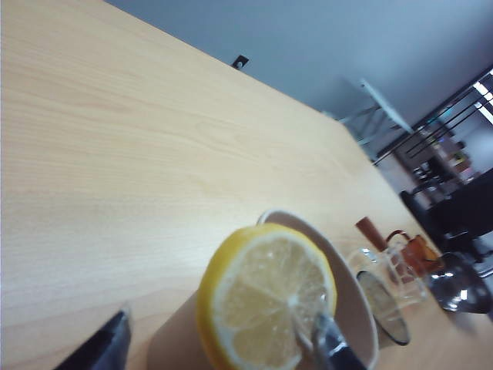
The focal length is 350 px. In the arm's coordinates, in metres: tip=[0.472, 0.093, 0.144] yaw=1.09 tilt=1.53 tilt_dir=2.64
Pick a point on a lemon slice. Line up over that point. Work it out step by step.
Lemon slice: at (266, 301)
Going straight down, the gripper lands at: (207, 336)
Error right in the picture ~ 0.015 m
Error up in the picture ~ 0.015 m
Picture right, in the arm's axes = (cos(yaw), sin(yaw)) = (cos(1.09), sin(1.09)) = (0.462, 0.887)
Picture up, in the arm's axes = (-sin(yaw), cos(yaw)) = (-0.887, 0.462)
Move = error right * picture right + error up * picture up = 0.015 * (0.462, 0.887) + 0.015 * (-0.887, 0.462) = (-0.006, 0.020) m
Goal = tip + move = (0.472, 0.093) + (-0.006, 0.020) = (0.466, 0.113) m
Distance to move = sqrt((-0.006)**2 + 0.020**2) = 0.021 m
Lined up already (within 0.02 m)? 0.021 >= 0.02, so no
